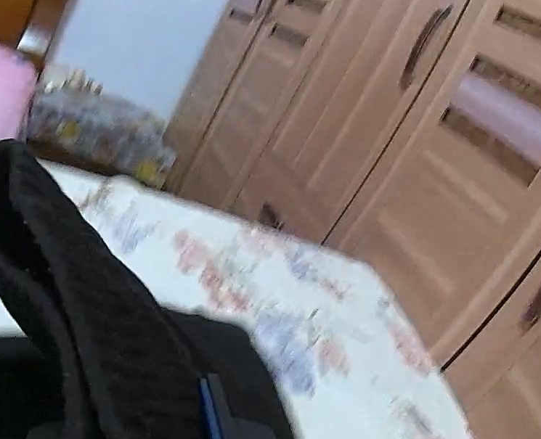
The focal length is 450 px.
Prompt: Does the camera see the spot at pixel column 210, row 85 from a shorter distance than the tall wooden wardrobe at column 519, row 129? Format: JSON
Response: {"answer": false}

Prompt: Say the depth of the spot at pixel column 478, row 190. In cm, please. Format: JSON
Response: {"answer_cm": 69.8}

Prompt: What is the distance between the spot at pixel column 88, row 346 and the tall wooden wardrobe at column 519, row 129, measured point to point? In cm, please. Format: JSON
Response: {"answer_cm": 75.1}

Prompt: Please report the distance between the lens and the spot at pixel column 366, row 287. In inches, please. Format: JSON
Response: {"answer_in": 29.8}

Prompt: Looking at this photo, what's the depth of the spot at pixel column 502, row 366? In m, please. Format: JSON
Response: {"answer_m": 0.569}

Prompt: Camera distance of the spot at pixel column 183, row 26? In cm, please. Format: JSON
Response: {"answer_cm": 176.4}

